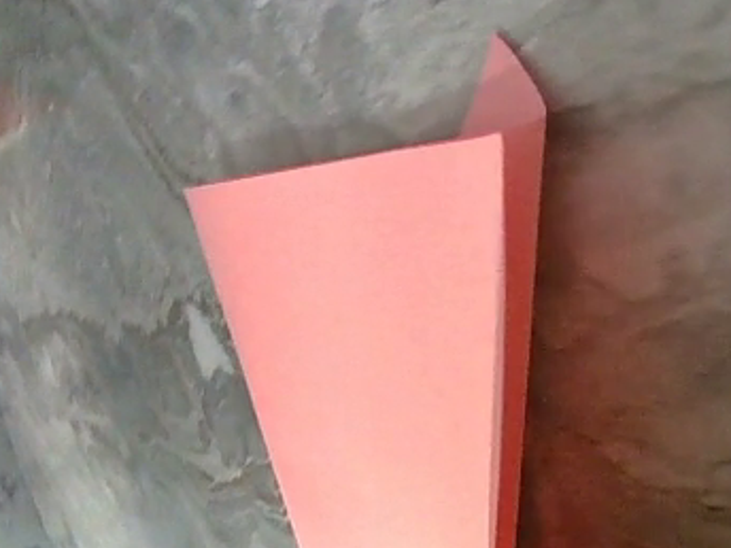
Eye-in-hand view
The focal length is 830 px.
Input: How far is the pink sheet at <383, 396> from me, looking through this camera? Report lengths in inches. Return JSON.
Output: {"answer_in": 4.7}
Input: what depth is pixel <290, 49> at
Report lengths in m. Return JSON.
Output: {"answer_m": 0.117}
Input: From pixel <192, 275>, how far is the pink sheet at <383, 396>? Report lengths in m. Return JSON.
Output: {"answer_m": 0.074}
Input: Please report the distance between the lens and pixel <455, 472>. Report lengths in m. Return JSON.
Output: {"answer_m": 0.108}
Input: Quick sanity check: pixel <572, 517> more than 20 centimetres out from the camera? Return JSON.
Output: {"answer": false}
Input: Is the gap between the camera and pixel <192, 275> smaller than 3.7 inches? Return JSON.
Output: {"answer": false}
